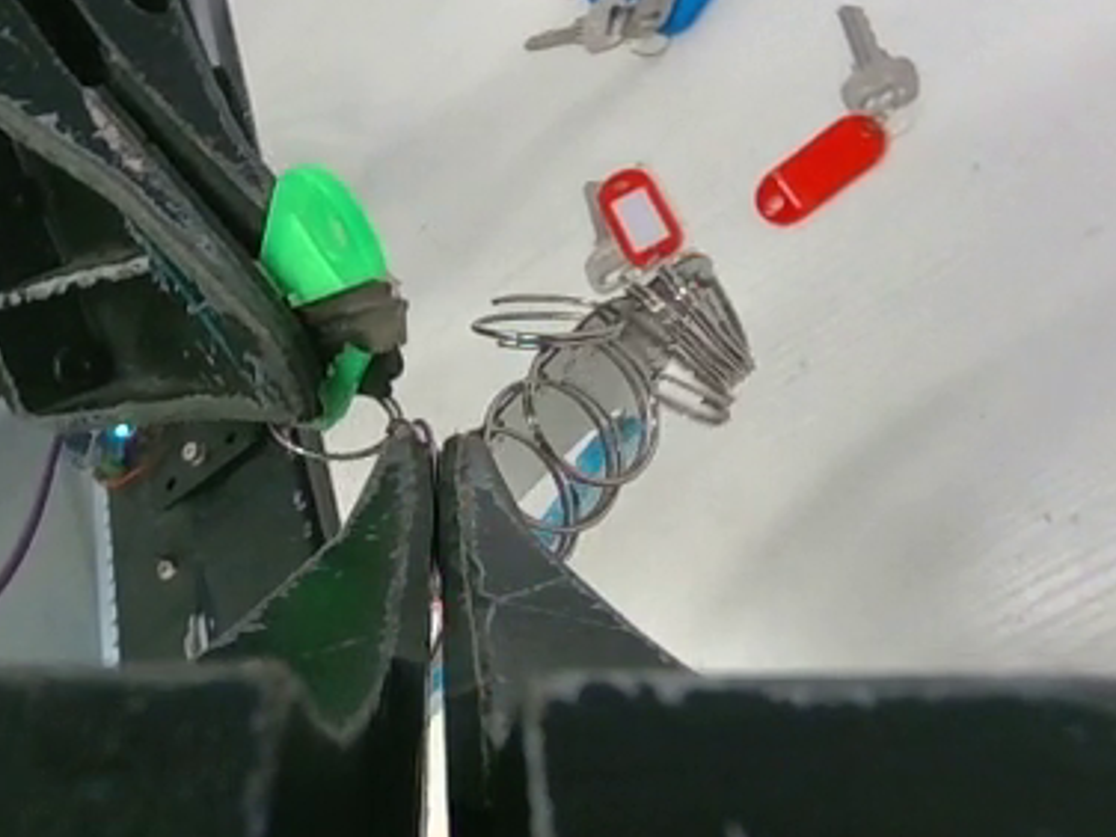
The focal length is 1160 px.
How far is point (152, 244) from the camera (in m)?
0.160
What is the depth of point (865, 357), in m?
0.357
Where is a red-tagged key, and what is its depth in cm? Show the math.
Pixel: (850, 146)
Endpoints: (764, 212), (880, 124)
Span in pixels = sqrt((880 - 764)^2 + (212 - 124)^2) = 146 px
True span: about 4.7 cm
Depth = focal length * true span / span in pixels = 1160 * 4.7 / 146 = 37.3 cm
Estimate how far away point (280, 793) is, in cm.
3.3
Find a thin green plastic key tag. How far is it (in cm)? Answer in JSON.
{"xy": [322, 247], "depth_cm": 13.9}
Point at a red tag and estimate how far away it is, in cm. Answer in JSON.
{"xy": [639, 218], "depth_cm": 43.3}
